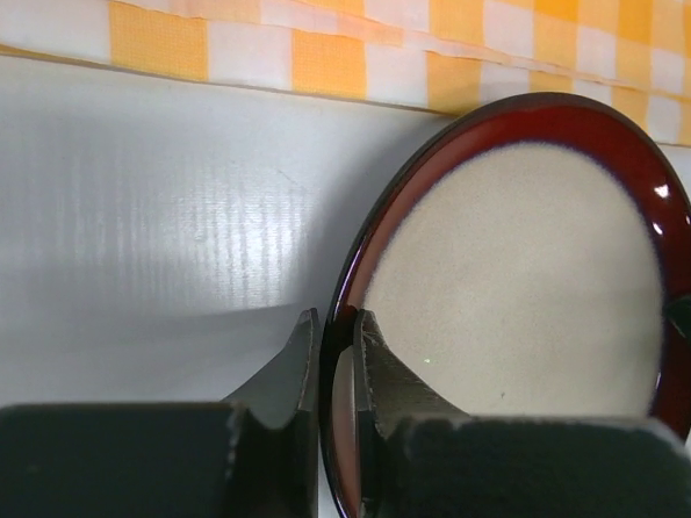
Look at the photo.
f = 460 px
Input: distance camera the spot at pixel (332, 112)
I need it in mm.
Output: 143 mm.
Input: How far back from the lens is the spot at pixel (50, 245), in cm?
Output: 11.7 cm.
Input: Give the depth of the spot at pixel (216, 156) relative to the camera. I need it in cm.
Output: 13.1 cm.
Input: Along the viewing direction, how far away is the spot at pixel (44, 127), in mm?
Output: 115 mm.
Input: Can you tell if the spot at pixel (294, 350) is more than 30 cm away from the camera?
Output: No.
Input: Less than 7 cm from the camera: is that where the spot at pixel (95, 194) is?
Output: No.
